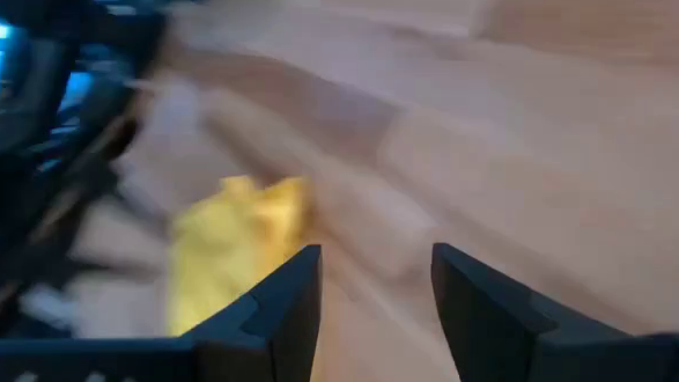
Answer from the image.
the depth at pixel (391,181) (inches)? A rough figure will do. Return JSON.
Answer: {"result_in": 8}
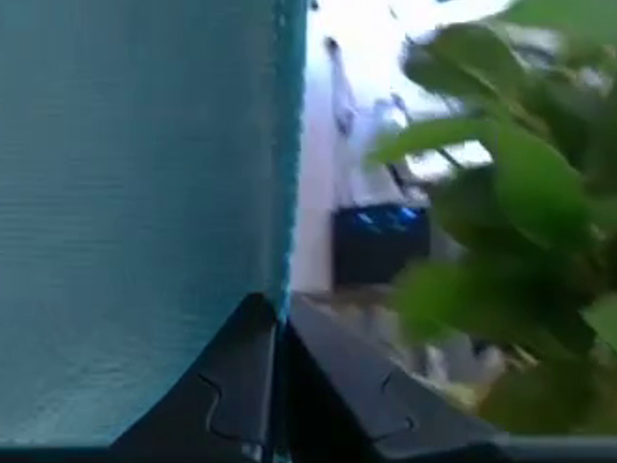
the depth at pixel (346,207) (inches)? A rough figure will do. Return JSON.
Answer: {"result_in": 124}
